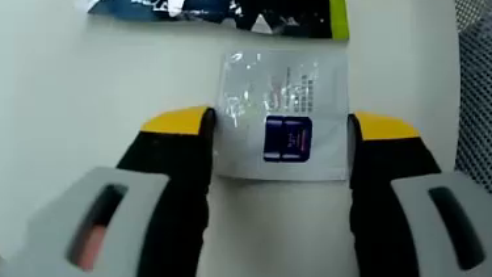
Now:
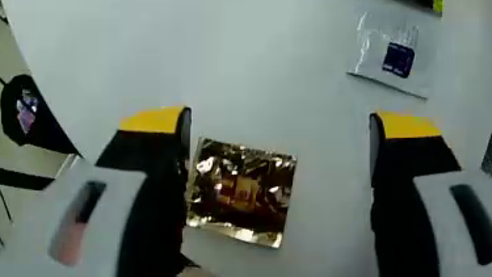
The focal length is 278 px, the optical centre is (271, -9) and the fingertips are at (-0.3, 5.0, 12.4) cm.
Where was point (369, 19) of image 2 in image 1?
[232, 81]
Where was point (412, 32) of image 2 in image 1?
[302, 86]
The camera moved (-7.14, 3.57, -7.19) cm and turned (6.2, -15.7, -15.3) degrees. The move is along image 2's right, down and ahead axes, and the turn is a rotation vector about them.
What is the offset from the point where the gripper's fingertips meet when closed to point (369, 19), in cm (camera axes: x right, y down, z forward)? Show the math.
Same point in image 1: (232, 81)
Lens distortion: small
Corrected for the turn = (232, 81) rotated by (-6.2, 15.7, 15.3) degrees = (281, 110)
Parallax in y = 110 - 19 = 91 px
Pixels from centre = 110 - (-9) = 119 px
Depth = (focal length × move down - pixels from centre × move ahead) / parallax = (278 × 3.57 - 119 × (-7.19)) / 91 = (992.46 - (-855.61)) / 91 = 1848.07 / 91 = 20.3 cm
Right of the camera ≈ 7.5 cm
Down from the camera ≈ 2.1 cm
From the fingertips = (right, down, depth) - fingertips = (7.5, 2.1, 20.3) - (-0.3, 5.0, 12.4) = (7.8, -2.9, 7.9) cm
Between the fingers? no
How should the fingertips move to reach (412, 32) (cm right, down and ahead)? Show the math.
Same point in image 1: (302, 86)
Lens distortion: large, but it mostly cancels out here
Corrected for the turn = (302, 86) rotated by (-6.2, 15.7, 15.3) degrees = (352, 144)
Parallax in y = 144 - 32 = 112 px
Pixels from centre = 144 - (-9) = 153 px
Depth = (focal length × move down - pixels from centre × move ahead) / parallax = (278 × 3.57 - 153 × (-7.19)) / 112 = (992.46 - (-1100.07)) / 112 = 2092.53 / 112 = 18.7 cm
Right of the camera ≈ 10.5 cm
Down from the camera ≈ 3.1 cm
From the fingertips = (right, down, depth) - fingertips = (10.5, 3.1, 18.7) - (-0.3, 5.0, 12.4) = (10.8, -1.9, 6.3) cm
Between the fingers? no
